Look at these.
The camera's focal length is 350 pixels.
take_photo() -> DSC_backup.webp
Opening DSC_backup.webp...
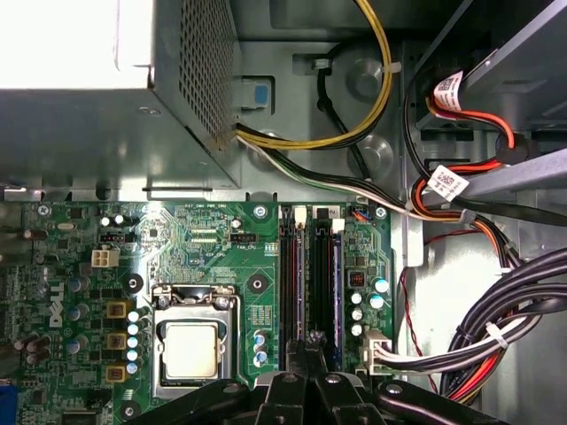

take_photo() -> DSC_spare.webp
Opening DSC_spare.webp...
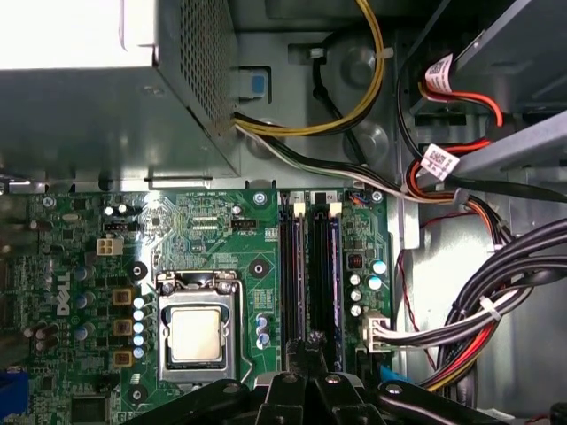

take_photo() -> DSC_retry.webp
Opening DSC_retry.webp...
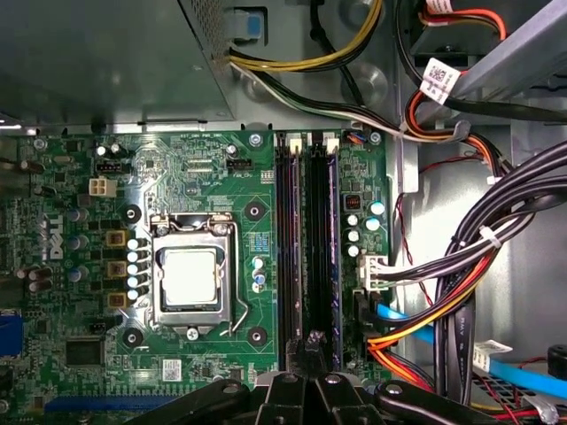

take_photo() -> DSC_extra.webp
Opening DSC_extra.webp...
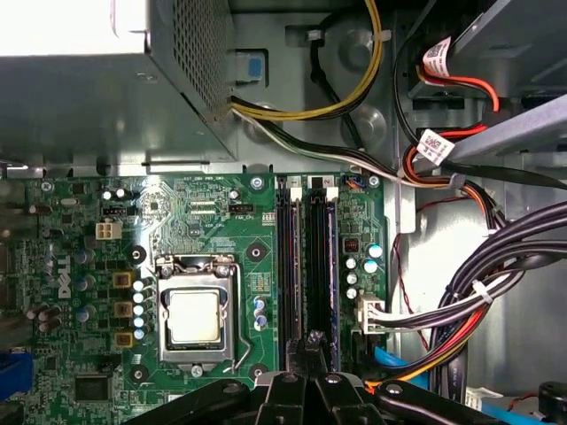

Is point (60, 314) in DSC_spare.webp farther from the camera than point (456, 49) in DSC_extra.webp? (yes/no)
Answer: Yes.
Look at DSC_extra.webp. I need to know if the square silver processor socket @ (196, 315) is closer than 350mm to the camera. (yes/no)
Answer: Yes.
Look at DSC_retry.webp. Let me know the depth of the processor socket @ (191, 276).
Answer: 207mm.
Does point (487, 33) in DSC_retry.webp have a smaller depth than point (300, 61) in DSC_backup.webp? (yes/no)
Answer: Yes.
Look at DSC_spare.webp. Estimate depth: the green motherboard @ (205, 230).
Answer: 219mm.
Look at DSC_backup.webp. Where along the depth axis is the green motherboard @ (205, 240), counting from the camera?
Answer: 214mm.
